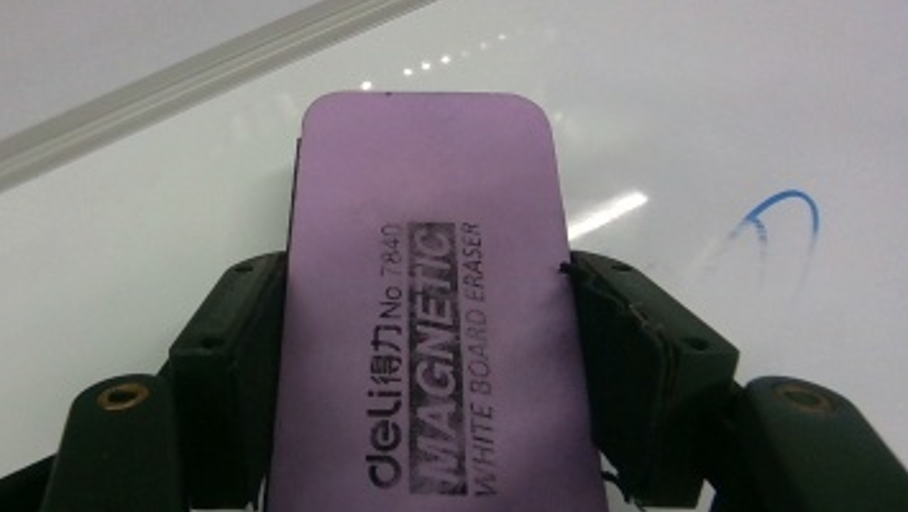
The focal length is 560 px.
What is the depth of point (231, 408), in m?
0.067
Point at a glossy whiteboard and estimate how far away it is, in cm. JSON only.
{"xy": [722, 83], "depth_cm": 14.6}
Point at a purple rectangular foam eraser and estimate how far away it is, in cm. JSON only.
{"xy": [436, 485], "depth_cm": 7.6}
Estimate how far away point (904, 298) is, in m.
0.117
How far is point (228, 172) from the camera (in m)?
0.149
